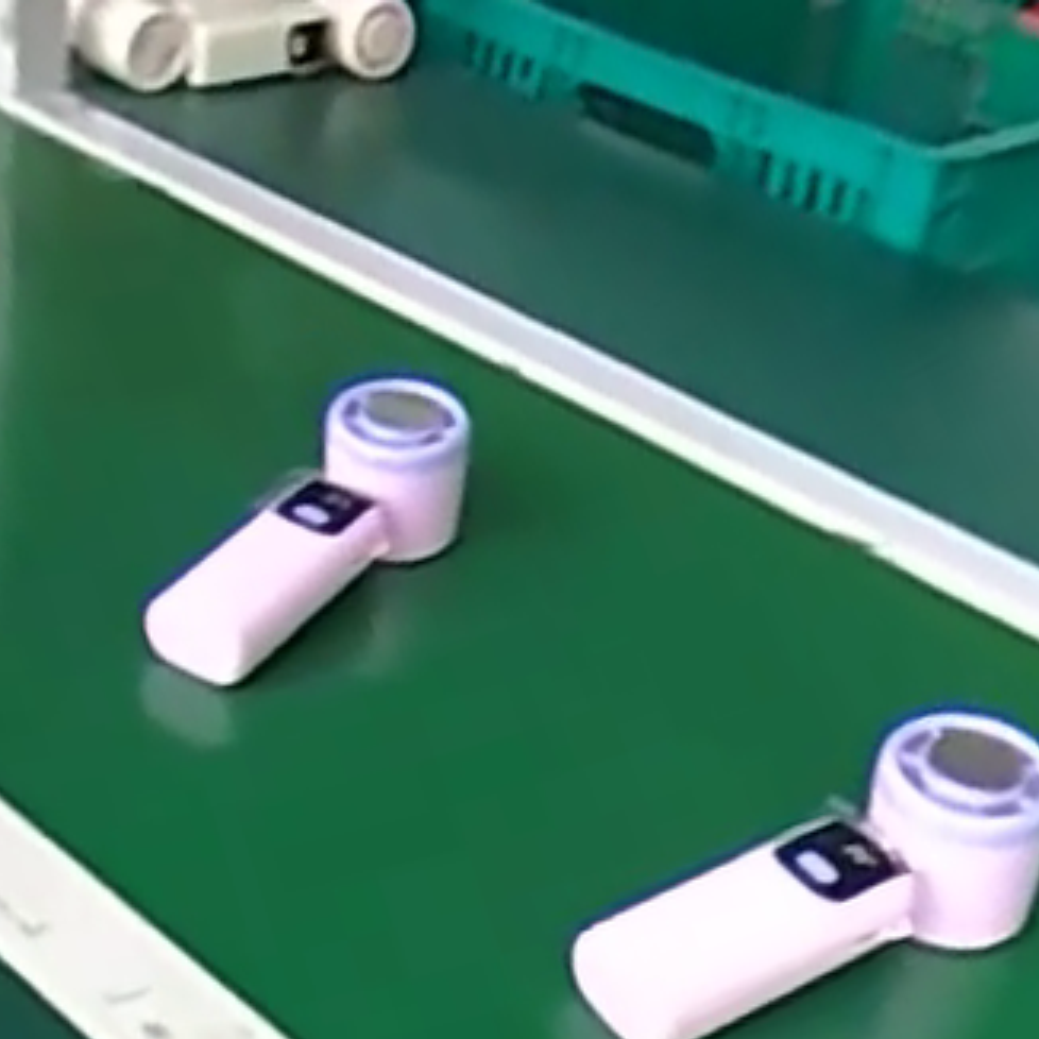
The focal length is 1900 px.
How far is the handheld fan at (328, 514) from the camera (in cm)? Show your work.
Opposite edges: (456, 396), (198, 681)
True size ≈ 14.9 cm
Size in the image = √((456 − 198)² + (681 − 396)²) = 384 px
Depth = focal length × true size ÷ size in the image = 1900 × 14.9 ÷ 384 = 73.7 cm
